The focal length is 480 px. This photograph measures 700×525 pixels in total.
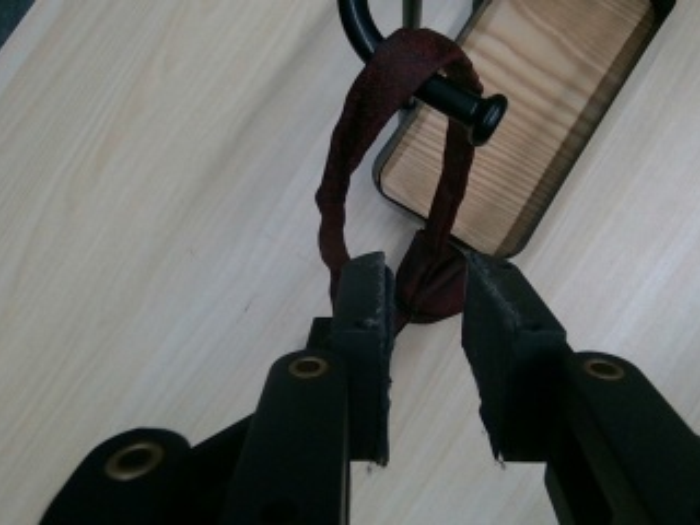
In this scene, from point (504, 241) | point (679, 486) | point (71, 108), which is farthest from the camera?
point (71, 108)

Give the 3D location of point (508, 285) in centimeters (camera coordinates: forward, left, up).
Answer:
(8.9, -3.0, -0.4)

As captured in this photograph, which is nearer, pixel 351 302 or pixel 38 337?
pixel 351 302

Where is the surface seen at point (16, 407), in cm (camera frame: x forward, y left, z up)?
(33.3, 22.2, -9.7)

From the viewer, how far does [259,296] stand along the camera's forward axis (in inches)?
12.24

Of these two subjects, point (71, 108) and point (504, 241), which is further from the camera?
point (71, 108)

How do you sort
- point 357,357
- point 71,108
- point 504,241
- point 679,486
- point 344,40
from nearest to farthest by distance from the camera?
point 679,486, point 357,357, point 504,241, point 344,40, point 71,108

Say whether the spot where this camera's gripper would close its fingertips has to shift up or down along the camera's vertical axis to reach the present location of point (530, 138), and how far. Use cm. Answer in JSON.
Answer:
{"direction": "up", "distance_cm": 8.4}

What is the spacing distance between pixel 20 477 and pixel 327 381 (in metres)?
0.359

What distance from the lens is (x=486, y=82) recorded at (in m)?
0.291

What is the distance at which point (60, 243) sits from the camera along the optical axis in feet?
1.104

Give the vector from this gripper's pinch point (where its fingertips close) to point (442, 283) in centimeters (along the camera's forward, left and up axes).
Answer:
(16.9, -3.8, -0.5)

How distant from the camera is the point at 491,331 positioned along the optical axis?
8.5 centimetres

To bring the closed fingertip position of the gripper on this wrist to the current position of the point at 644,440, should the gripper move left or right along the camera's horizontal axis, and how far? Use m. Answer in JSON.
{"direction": "right", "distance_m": 0.017}

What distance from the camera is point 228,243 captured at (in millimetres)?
317

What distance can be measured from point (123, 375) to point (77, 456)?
0.061m

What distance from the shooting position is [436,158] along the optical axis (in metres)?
0.292

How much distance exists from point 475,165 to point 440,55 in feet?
0.682

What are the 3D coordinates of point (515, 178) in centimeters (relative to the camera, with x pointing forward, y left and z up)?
(28.4, -10.2, 5.2)

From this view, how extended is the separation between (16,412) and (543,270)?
0.358m

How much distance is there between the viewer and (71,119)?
1.125 feet

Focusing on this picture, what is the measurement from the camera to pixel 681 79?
0.927ft

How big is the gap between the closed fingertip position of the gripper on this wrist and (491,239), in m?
0.186

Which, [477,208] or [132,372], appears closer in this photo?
[477,208]

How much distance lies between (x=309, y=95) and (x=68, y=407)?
0.261 metres

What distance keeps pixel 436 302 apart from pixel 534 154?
4.32 inches

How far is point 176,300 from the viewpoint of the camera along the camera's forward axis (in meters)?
0.320
